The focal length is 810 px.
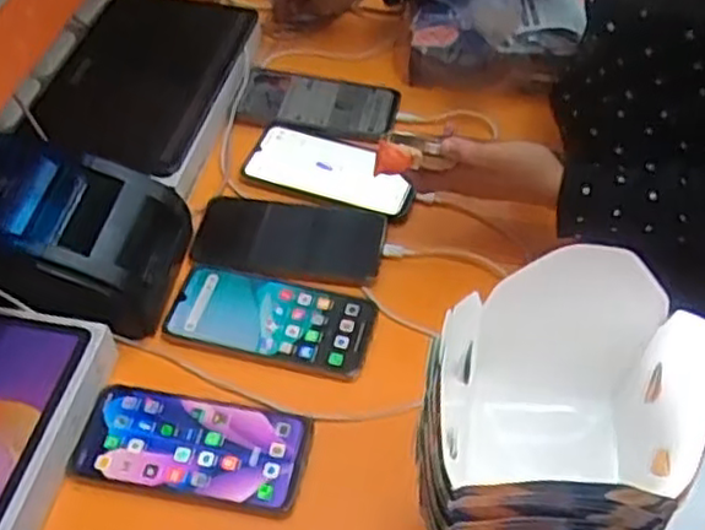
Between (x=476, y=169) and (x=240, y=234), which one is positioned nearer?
(x=476, y=169)

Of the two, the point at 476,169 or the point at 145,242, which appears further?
the point at 145,242

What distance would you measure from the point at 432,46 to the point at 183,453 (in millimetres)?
493

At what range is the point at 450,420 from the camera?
0.460m

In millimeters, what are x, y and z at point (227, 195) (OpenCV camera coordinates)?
(-120, -67, 788)

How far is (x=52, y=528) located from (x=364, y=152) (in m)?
0.435

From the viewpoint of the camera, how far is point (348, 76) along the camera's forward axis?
0.897 m

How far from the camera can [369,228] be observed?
2.465 ft

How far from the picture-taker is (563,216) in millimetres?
658

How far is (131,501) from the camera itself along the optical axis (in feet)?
1.958

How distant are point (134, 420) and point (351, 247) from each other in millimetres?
237

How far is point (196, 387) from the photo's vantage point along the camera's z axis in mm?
659

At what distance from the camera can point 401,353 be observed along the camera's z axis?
0.670 metres

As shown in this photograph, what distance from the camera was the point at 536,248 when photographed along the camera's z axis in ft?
2.412

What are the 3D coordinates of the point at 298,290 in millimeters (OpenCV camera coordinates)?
(-47, 22, 710)

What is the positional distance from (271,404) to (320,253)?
0.156 metres

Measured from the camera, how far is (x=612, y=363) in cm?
44.5

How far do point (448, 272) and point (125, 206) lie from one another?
287mm

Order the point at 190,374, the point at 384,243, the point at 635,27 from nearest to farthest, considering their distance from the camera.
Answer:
the point at 635,27 → the point at 190,374 → the point at 384,243

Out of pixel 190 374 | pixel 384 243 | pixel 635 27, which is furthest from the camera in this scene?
pixel 384 243

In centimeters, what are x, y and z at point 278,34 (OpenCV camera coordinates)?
(-8.6, -27.0, 95.3)

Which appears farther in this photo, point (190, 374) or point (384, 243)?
point (384, 243)

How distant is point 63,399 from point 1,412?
43 mm
